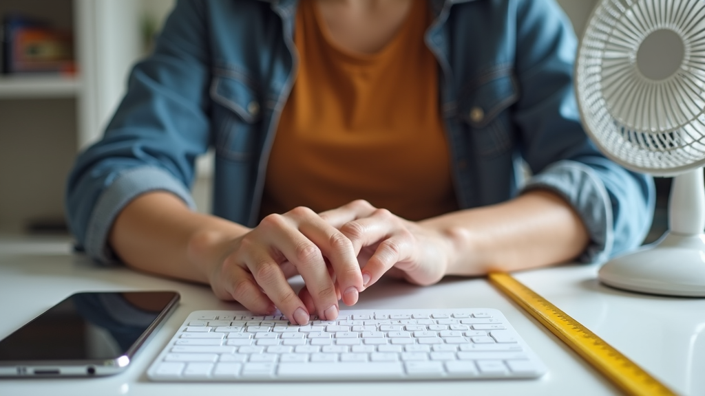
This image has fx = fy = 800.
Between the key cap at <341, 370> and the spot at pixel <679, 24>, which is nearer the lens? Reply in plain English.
It's the key cap at <341, 370>.
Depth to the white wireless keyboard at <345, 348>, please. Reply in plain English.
Around 61.5 cm.
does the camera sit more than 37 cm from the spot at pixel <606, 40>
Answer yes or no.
yes
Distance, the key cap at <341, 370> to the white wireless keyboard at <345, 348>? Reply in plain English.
Around 4.0 cm.
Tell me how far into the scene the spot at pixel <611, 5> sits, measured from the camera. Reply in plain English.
80.4 cm.
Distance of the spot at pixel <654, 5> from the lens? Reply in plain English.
76.4 cm.
